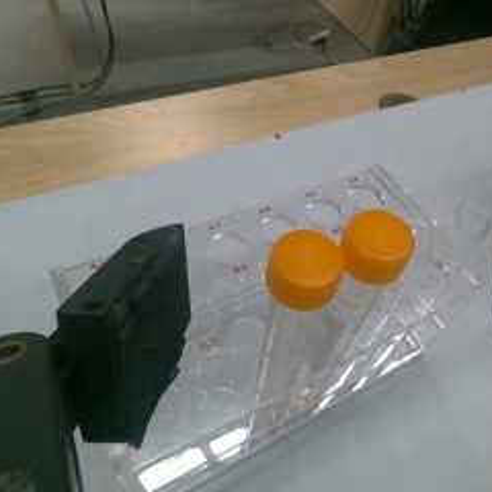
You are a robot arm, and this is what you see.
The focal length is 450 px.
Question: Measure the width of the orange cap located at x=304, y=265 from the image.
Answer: 1.9 centimeters

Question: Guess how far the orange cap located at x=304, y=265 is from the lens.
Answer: 11.9 centimeters

